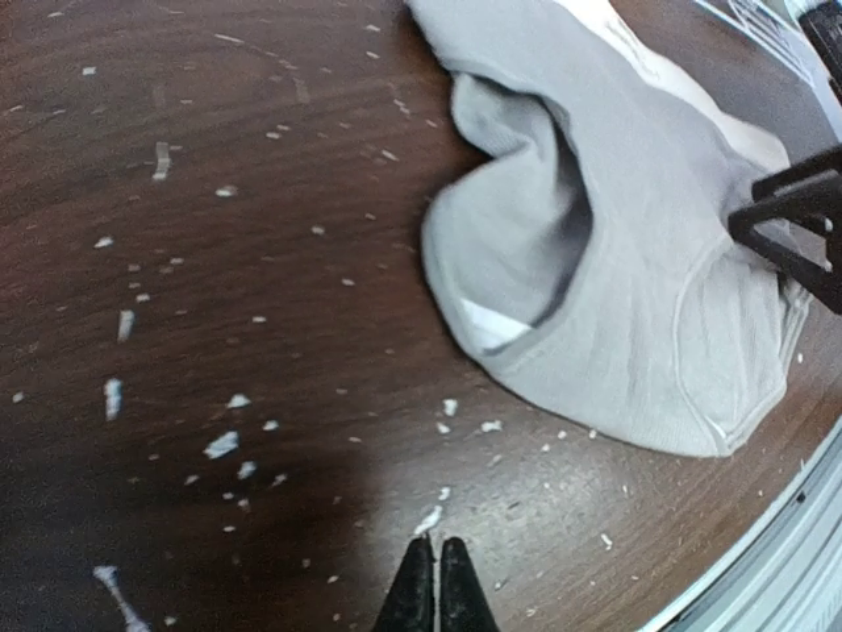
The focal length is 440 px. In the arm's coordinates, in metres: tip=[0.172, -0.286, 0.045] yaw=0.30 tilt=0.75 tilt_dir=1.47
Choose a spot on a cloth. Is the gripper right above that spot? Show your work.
Cloth: pixel (588, 275)
Going straight down, the gripper lands at: (397, 525)
Gap right in the picture: about 0.068 m
Gap up in the picture: about 0.086 m
Picture right, in the arm's axes = (cos(yaw), sin(yaw)) = (cos(0.30), sin(0.30)) = (0.955, 0.296)
Picture up, in the arm's axes = (-sin(yaw), cos(yaw)) = (-0.296, 0.955)
Move = gap right * picture right + gap up * picture up = 0.068 * (0.955, 0.296) + 0.086 * (-0.296, 0.955) = (0.039, 0.102) m
Goal = tip + move = (0.172, -0.286) + (0.039, 0.102) = (0.211, -0.184) m
Distance to move = sqrt(0.039^2 + 0.102^2) = 0.109 m
Lined up (within 0.02 m)? 0.109 >= 0.02, so no
